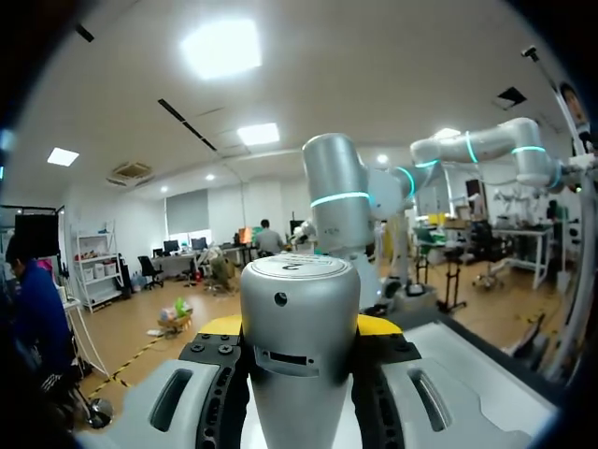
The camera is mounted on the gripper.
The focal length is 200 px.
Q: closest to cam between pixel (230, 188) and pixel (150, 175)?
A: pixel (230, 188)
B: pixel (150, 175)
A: B
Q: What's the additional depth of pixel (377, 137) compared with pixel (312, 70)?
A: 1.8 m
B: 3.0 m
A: A
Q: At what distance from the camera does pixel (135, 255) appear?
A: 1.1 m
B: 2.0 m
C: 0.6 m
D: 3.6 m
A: D
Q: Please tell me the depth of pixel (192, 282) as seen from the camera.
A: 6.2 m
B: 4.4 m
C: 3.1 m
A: B
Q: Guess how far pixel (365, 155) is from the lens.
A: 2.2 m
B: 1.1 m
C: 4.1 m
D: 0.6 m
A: C
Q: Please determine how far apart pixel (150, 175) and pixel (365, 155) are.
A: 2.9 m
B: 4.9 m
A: B
